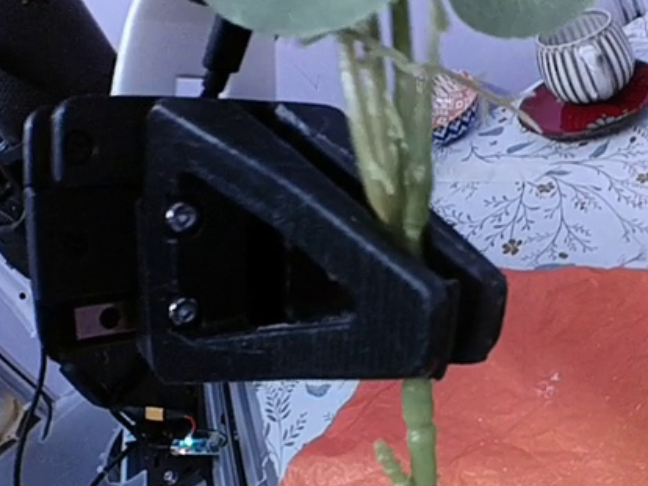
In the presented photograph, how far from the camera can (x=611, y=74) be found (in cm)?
43.6

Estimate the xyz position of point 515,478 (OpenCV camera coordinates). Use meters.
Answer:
(0.101, 0.127, 0.254)

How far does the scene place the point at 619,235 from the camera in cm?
34.8

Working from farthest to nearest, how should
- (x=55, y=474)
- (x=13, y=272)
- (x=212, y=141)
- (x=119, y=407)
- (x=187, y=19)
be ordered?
1. (x=55, y=474)
2. (x=119, y=407)
3. (x=13, y=272)
4. (x=187, y=19)
5. (x=212, y=141)

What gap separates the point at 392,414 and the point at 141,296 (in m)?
0.256

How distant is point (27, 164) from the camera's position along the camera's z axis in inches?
4.27

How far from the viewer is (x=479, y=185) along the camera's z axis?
19.78 inches

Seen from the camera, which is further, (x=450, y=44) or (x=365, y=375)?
(x=450, y=44)

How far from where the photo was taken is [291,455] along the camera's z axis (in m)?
0.369

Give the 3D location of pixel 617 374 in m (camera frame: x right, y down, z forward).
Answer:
(0.167, 0.075, 0.266)

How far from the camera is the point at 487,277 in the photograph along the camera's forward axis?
0.261ft

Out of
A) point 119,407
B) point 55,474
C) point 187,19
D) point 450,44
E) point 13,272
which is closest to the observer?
point 187,19

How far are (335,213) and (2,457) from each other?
82.5 cm

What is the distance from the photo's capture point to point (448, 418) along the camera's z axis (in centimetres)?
31.4

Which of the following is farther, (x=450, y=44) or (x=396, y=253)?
(x=450, y=44)

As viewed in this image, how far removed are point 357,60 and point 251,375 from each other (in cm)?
6.1

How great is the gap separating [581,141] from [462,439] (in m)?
0.318

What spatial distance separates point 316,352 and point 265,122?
0.200 feet

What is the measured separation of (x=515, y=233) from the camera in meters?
0.416

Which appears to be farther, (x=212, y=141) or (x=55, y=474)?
(x=55, y=474)

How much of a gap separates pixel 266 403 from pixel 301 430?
0.176ft

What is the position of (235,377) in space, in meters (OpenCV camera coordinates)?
(-0.018, 0.027, 0.104)

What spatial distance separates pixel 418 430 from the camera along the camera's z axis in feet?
0.280
